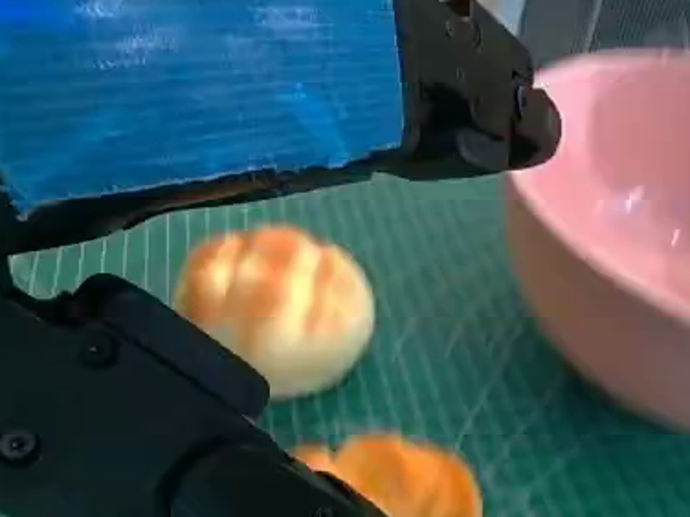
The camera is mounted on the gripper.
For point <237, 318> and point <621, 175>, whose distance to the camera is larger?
point <621, 175>
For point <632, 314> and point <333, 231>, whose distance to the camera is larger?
point <333, 231>
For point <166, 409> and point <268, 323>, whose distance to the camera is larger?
point <268, 323>
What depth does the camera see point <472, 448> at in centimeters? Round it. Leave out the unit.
28
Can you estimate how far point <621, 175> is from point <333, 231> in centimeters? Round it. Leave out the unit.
15
